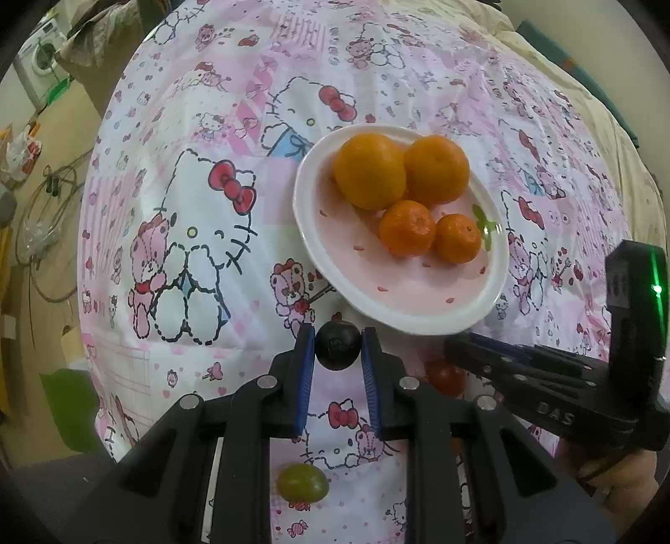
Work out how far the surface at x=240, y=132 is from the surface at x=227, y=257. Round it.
about 0.11 meters
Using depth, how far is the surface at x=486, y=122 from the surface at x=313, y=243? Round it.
about 0.33 meters
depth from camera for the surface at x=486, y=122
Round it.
about 0.28 meters
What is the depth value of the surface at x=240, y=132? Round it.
about 0.19 meters
